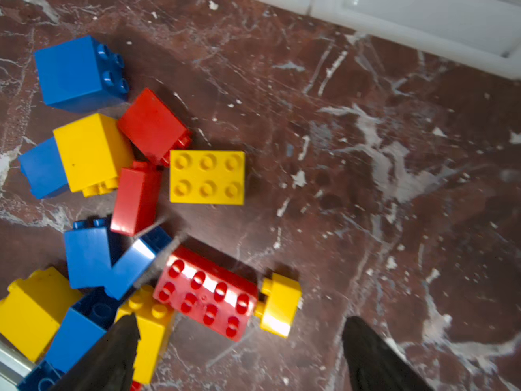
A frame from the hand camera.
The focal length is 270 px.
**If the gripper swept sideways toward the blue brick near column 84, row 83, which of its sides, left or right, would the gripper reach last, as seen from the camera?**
left

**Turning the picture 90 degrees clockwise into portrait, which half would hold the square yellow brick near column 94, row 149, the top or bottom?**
top

